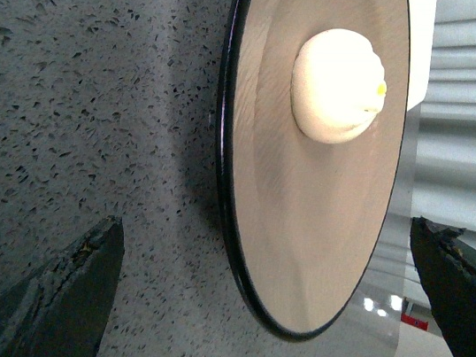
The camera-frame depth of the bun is 160 millimetres.
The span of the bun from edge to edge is 44 millimetres.
